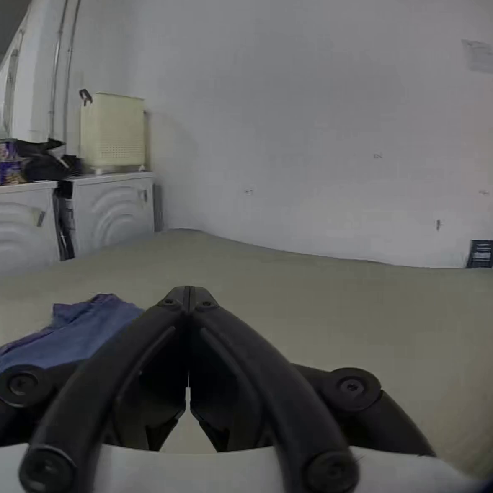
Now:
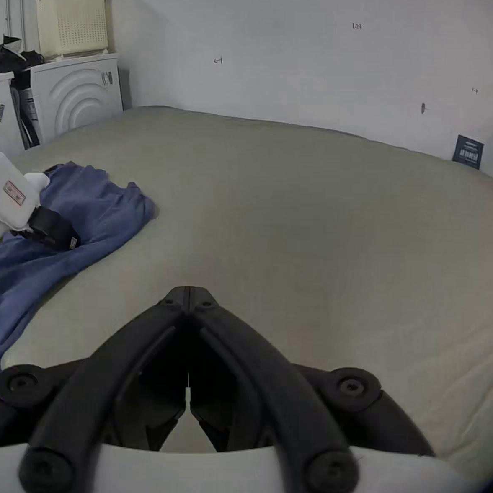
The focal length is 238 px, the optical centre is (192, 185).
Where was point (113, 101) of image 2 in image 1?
[147, 219]
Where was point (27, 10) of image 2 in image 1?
[71, 105]
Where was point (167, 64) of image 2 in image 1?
[200, 189]
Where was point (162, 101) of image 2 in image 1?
[192, 223]
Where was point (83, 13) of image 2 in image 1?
[125, 128]
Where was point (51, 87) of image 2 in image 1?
[90, 201]
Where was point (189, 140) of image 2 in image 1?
[223, 280]
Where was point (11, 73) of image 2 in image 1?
[54, 183]
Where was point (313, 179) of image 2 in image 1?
[335, 327]
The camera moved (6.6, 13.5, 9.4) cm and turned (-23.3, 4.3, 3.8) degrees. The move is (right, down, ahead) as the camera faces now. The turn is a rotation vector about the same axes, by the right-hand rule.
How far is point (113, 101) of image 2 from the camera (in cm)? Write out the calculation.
Match in image 1: (147, 219)
Lens distortion: too large to triangulate
Estimated depth ~ 127.9 cm
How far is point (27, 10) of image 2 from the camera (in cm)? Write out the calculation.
Match in image 1: (71, 105)
Lens distortion: too large to triangulate
Estimated depth ~ 120.5 cm
